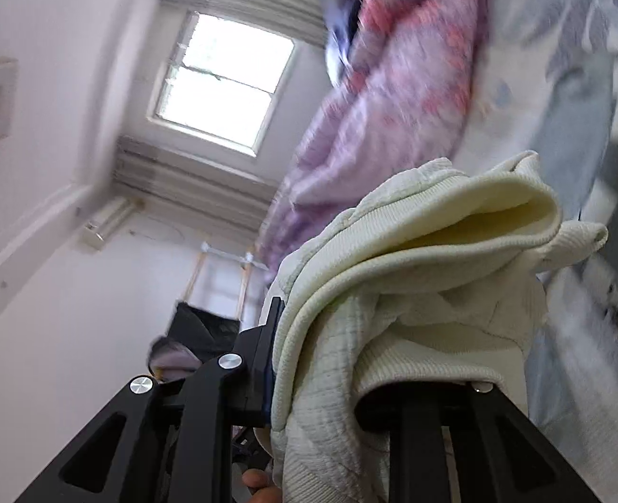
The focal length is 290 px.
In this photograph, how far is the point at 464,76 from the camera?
52.4cm

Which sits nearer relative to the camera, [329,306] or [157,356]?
[329,306]

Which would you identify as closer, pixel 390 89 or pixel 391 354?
pixel 391 354

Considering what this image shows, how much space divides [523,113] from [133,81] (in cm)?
362.0

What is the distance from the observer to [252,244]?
3636 millimetres

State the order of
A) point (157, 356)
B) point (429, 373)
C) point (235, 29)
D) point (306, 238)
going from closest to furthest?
point (429, 373)
point (306, 238)
point (157, 356)
point (235, 29)

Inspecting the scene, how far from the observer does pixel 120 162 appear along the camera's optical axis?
9.615 feet

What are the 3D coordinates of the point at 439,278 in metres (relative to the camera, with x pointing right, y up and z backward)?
(0.034, -0.007, -0.072)

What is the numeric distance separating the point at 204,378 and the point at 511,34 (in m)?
0.789

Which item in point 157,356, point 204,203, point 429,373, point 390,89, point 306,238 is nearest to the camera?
point 429,373

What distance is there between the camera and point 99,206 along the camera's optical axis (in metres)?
2.889

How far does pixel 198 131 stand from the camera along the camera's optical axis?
3.046m

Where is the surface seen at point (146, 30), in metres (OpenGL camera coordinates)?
(-1.780, 2.357, -2.125)

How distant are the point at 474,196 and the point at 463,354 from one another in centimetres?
4.8

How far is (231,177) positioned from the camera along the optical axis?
10.435 feet

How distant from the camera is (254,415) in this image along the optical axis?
0.228 ft

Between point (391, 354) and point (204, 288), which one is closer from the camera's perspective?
point (391, 354)

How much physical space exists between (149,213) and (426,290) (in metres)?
3.857

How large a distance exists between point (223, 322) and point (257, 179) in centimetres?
178.6

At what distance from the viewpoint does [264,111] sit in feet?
10.019

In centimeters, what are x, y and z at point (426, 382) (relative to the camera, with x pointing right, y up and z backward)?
(3.2, -3.7, -7.1)

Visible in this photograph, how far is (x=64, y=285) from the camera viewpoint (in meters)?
1.889

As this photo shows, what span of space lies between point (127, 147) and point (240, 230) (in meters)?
1.774
